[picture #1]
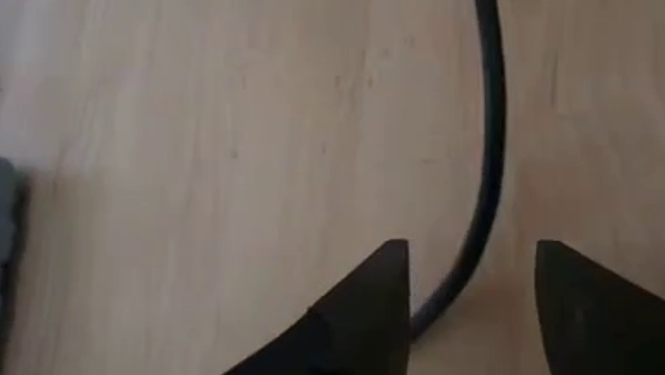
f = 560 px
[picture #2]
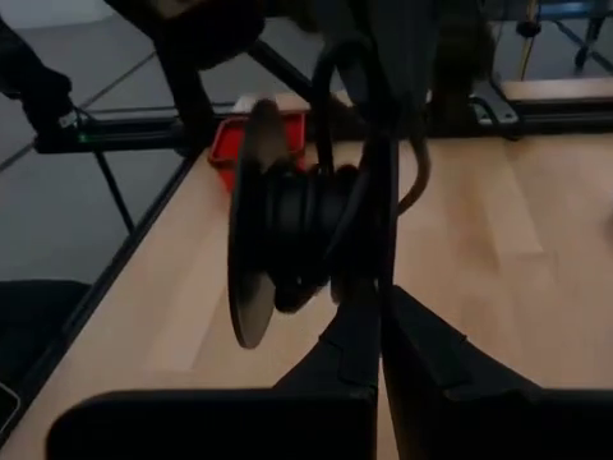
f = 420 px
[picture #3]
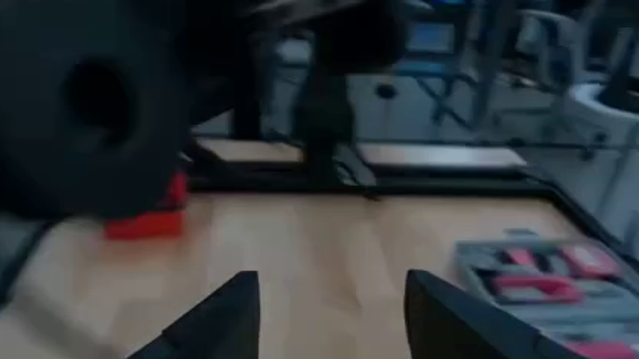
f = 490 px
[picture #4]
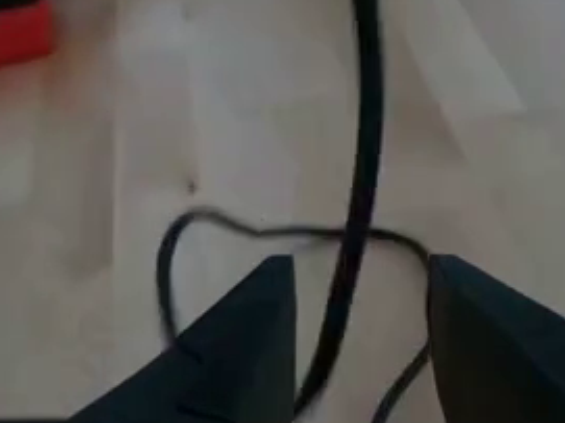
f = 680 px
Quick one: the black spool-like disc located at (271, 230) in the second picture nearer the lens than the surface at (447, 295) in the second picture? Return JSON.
{"value": true}
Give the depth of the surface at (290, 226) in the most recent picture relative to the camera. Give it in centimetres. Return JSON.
{"value_cm": 31.3}
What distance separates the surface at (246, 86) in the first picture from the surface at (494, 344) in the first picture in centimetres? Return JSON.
{"value_cm": 10.8}
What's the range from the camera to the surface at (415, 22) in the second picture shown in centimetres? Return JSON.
{"value_cm": 9.8}
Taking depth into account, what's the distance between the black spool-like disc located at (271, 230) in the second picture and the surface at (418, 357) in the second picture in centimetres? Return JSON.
{"value_cm": 5.5}
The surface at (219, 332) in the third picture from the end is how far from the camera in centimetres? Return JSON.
{"value_cm": 36.3}
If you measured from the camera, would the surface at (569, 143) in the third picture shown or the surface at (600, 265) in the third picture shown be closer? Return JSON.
{"value": "surface at (600, 265) in the third picture shown"}
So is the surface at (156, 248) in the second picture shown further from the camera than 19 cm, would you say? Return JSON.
{"value": true}
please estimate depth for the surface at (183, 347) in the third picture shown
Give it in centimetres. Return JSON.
{"value_cm": 6.7}
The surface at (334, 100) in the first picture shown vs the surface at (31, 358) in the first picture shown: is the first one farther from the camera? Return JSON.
{"value": false}
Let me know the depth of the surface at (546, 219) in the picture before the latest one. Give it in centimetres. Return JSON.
{"value_cm": 74.1}
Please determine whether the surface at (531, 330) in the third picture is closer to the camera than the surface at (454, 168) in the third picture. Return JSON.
{"value": true}
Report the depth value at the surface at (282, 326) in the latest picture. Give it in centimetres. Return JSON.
{"value_cm": 8.2}
